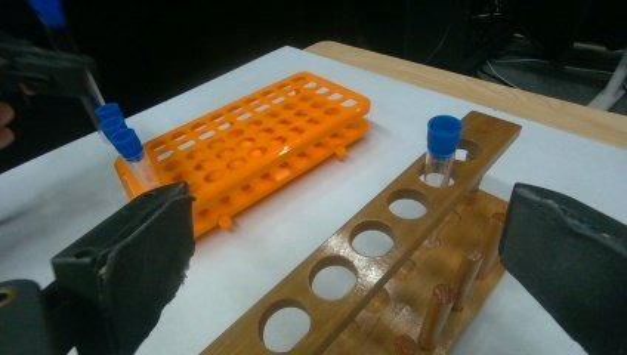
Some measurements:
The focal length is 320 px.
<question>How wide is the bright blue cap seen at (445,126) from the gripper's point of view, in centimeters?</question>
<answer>1.4</answer>
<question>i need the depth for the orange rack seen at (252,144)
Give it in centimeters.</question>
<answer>31.5</answer>
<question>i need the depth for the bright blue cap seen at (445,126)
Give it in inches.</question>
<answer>6.4</answer>
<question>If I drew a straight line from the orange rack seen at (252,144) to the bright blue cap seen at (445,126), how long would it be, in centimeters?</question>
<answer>19.8</answer>
